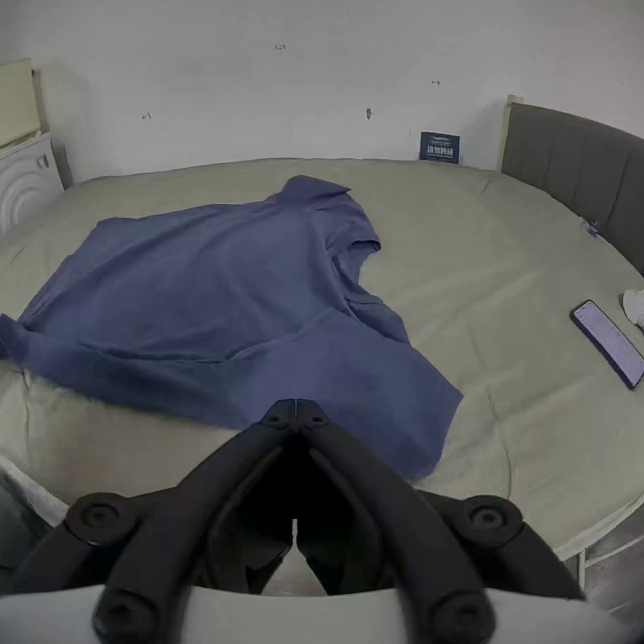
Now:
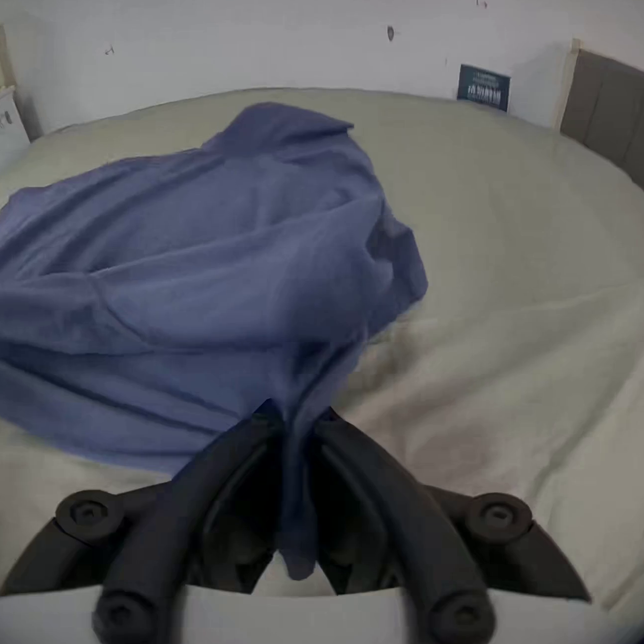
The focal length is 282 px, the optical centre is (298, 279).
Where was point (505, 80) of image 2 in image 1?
[456, 138]
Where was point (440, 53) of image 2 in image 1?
[405, 125]
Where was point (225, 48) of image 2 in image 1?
[245, 125]
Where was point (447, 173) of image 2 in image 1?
[404, 212]
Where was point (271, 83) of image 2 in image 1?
[281, 154]
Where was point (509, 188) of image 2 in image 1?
[441, 215]
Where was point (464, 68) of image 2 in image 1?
[423, 134]
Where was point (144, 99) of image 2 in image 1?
[175, 161]
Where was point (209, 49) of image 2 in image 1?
[233, 125]
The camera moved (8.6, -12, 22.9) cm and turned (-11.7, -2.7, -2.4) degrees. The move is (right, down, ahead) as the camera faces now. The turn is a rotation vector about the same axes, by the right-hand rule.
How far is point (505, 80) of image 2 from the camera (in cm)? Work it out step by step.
In image 1: (456, 138)
Lens distortion: too large to triangulate
Estimated depth ≈ 56.2 cm
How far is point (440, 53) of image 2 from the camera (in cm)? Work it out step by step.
In image 1: (405, 125)
Lens distortion: too large to triangulate
Estimated depth ≈ 57.5 cm
